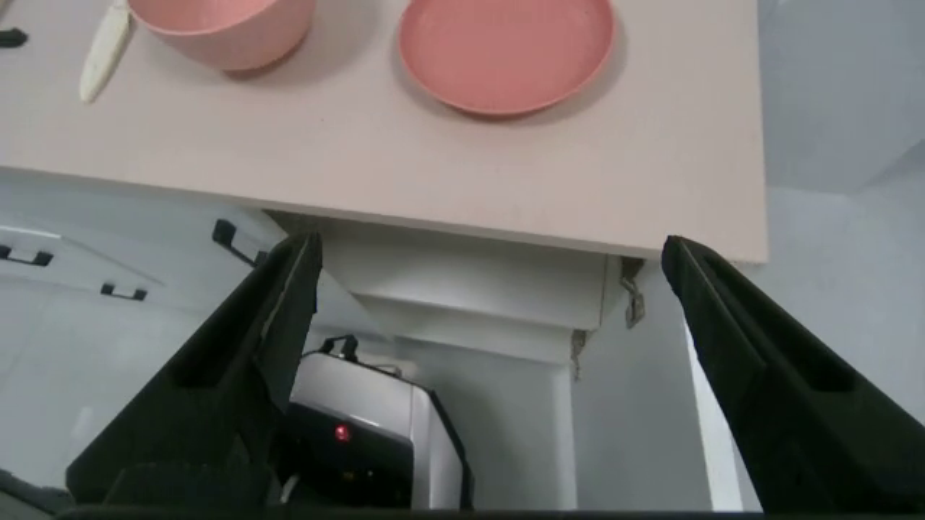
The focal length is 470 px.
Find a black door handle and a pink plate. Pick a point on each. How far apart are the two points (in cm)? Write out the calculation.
Black door handle: pixel (223, 233), depth ≈ 46.3 cm
Pink plate: pixel (502, 57), depth ≈ 40.6 cm
Difference across the image ≈ 30.7 cm
Depth difference = 46.3 - 40.6 = 5.7 cm
Total distance = sqrt(difference across the image^2 + depth difference^2) = sqrt(30.7^2 + 5.7^2) = 31.2 cm
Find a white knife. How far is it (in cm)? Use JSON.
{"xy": [110, 38], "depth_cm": 43.8}
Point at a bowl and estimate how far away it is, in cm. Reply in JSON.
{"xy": [236, 35], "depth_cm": 33.6}
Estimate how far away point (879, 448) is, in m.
0.07
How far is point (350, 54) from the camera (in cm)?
41.7
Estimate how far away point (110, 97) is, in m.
0.42
